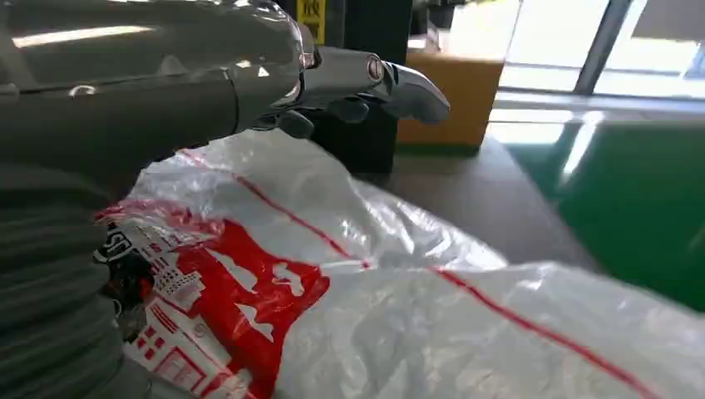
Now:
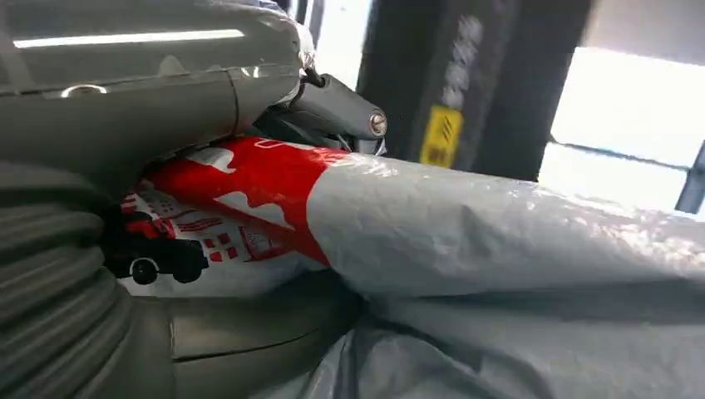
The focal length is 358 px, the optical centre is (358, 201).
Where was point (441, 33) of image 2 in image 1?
out of view
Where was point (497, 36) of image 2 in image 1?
out of view
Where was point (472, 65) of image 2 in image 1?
out of view
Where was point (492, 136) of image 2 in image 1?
out of view
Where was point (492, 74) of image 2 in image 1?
out of view
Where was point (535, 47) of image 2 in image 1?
out of view
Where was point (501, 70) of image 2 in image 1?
out of view
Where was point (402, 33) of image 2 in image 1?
out of view
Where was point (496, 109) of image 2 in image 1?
out of view
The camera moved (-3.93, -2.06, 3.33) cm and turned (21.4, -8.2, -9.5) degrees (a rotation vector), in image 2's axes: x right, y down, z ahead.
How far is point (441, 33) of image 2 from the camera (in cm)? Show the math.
Match in image 1: out of view, so can't triangulate
Estimated depth: about 21.3 cm
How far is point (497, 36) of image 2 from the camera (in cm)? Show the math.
Match in image 1: out of view, so can't triangulate
Estimated depth: about 20.8 cm
